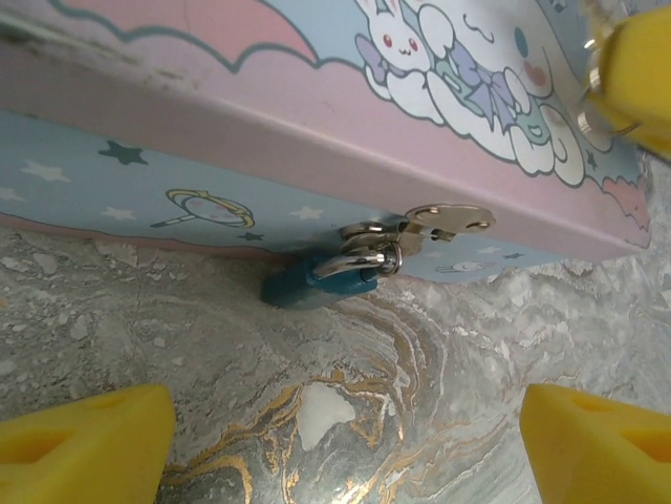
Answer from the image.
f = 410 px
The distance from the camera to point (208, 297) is 12 centimetres.
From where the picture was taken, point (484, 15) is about 9 centimetres away.
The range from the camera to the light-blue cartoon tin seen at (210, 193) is 7 centimetres.
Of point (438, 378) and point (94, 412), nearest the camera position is point (94, 412).
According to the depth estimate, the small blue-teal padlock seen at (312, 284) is 11 centimetres from the camera.
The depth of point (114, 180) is 7 centimetres.
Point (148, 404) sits 8 centimetres from the camera.
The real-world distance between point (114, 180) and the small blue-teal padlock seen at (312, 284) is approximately 6 centimetres.
